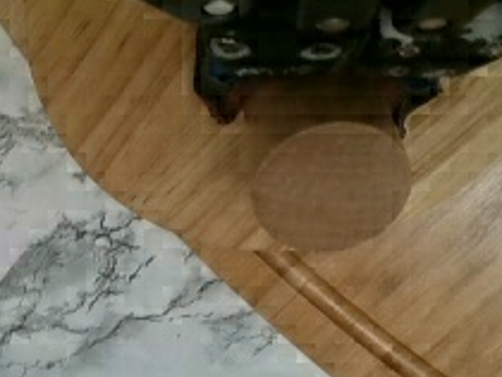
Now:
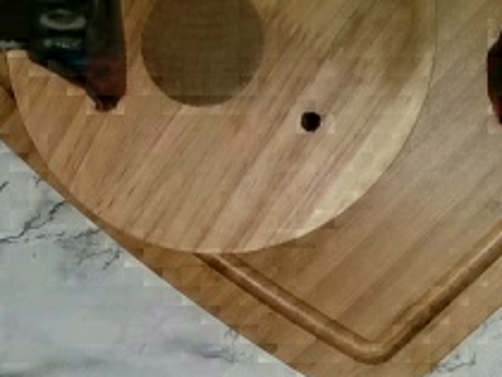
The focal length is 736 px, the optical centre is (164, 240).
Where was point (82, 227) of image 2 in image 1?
[233, 308]
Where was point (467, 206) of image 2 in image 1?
out of view
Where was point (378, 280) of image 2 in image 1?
out of view
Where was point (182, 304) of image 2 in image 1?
out of view
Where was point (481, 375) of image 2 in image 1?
out of view
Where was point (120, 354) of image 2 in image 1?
out of view
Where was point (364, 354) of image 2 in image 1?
out of view
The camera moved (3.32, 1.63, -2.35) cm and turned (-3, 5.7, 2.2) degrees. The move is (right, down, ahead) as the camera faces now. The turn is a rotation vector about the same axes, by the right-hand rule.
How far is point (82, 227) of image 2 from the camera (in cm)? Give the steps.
Match in image 1: (233, 308)
Lens distortion: small
Without the rotation = (233, 308) rotated by (3, -5.7, -2.2) degrees = (161, 268)
Parallax in x = 161 − 82 = 79 px
Pixels from centre = 161 − 164 = -3 px
Depth = (focal length × move right − pixels from centre × move ahead) ÷ parallax = (736 × 3.32 − (-3) × (-2.35)) ÷ 79 = (2443.52 − 7.05) ÷ 79 = 2436.47 ÷ 79 = 30.8 cm
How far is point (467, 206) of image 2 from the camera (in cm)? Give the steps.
Match in image 1: out of view, so can't triangulate
Depth by eye ≈ 27.0 cm
